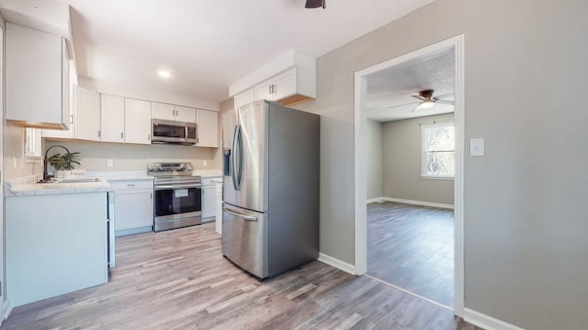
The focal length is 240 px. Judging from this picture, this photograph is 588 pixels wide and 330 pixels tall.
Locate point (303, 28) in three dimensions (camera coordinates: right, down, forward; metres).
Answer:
(0.10, -1.31, 2.30)

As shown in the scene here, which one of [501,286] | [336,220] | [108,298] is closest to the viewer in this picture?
[501,286]

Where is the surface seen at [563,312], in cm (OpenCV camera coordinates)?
(157, 87, 138)

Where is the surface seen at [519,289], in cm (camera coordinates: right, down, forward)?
(145, 80, 153)

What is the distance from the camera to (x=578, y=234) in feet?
4.37

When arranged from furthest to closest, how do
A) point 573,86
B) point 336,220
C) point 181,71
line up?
point 181,71 → point 336,220 → point 573,86

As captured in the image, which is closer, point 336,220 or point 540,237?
point 540,237

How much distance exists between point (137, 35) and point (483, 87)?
3068 millimetres

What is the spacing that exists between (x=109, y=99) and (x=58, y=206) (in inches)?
100

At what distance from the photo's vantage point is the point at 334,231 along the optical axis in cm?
271

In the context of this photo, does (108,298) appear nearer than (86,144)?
Yes

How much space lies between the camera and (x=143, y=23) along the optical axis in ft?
7.25

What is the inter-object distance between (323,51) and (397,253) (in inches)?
104

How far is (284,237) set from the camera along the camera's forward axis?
249 cm

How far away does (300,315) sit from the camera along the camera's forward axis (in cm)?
181

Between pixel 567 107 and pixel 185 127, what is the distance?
489 cm

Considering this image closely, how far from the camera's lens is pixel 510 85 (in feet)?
5.07

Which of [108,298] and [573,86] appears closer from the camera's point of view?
[573,86]

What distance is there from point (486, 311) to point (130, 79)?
4.91 m

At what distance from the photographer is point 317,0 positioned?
5.25 feet

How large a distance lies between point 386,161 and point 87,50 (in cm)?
691

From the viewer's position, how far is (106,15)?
81.9 inches

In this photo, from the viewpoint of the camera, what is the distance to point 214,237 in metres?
3.72
